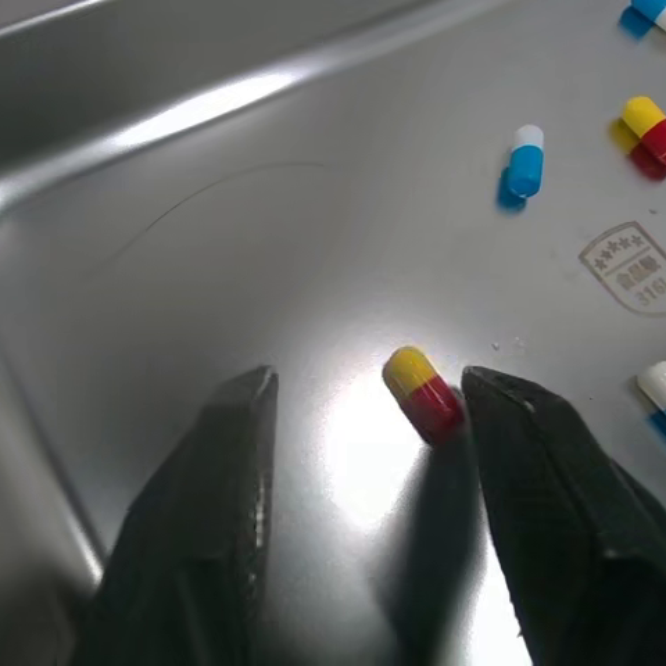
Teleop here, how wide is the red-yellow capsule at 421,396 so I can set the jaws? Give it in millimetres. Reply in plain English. From the image, the width of the red-yellow capsule at 421,396 is estimated at 10 mm.
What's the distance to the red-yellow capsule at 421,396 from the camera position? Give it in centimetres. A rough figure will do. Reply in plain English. The red-yellow capsule at 421,396 sits 10 cm from the camera.
